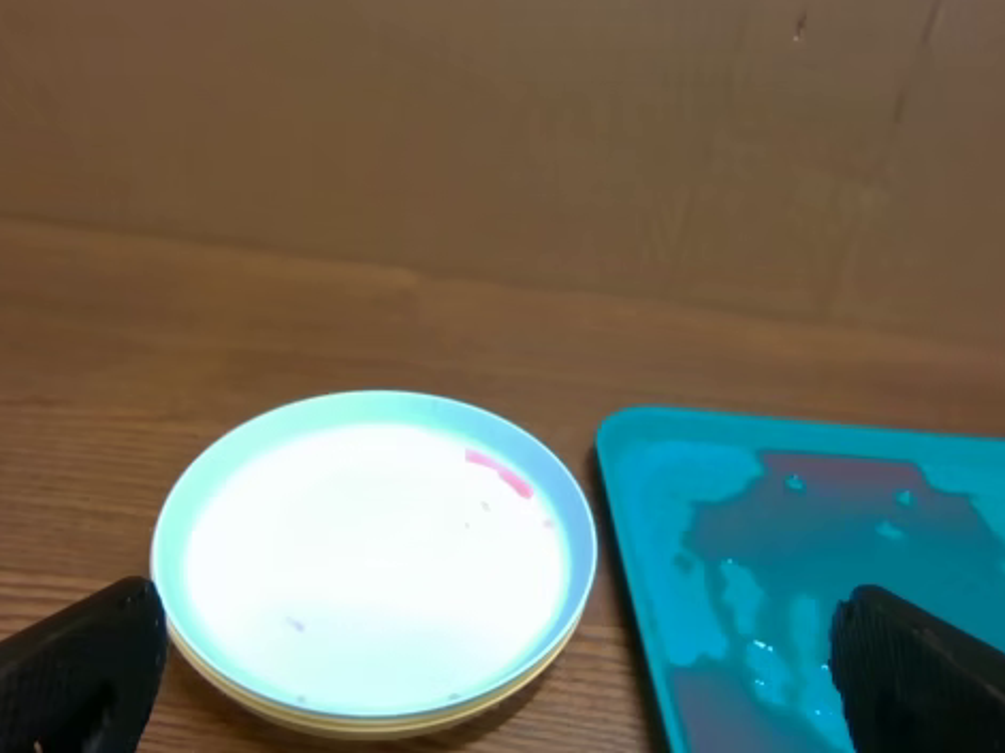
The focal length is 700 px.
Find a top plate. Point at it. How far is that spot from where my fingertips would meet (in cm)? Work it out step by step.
Where the fingertips would meet: pixel (496, 616), depth ≈ 9.5 cm
Top plate: pixel (376, 534), depth ≈ 31.7 cm
Forward = object depth - fingertip depth = 31.7 - 9.5 = 22.2 cm
Right of the fingertips ≈ -5.7 cm
Down from the fingertips ≈ 4.1 cm
Straight-line distance = sqrt(forward^2 + right^2 + down^2) = sqrt(22.2^2 + (-5.7)^2 + 4.1^2) = 23.3 cm
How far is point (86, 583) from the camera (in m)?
0.282
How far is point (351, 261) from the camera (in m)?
0.604
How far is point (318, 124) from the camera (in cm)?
55.9
